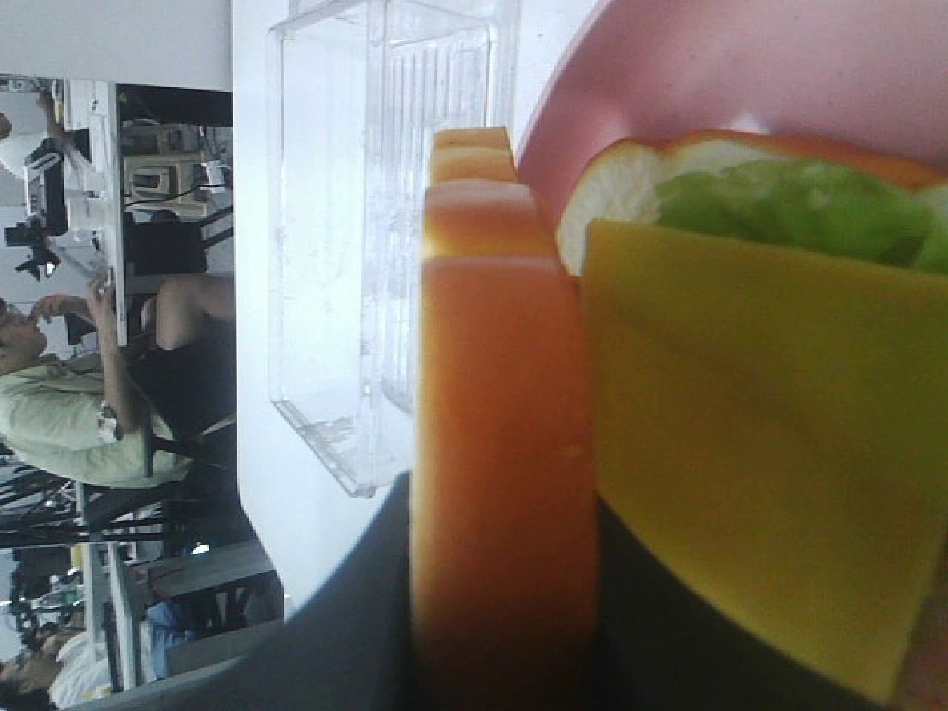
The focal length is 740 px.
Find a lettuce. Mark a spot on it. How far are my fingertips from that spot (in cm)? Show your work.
Where the fingertips would meet: at (475, 521), depth ≈ 12.0 cm
Lettuce: at (818, 206), depth ≈ 13.3 cm
Ahead = object depth − fingertip depth = 13.3 − 12.0 = 1.3 cm
Right of the fingertips ≈ 6.1 cm
Down from the fingertips ≈ -5.3 cm
Total distance = √(ahead² + right² + down²) = √(1.3² + 6.1² + (-5.3)²) = 8.2 cm
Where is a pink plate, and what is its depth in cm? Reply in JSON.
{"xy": [850, 70], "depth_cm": 15.3}
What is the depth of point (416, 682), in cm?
7.3
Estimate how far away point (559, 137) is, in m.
0.20
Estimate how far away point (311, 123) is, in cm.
41.8
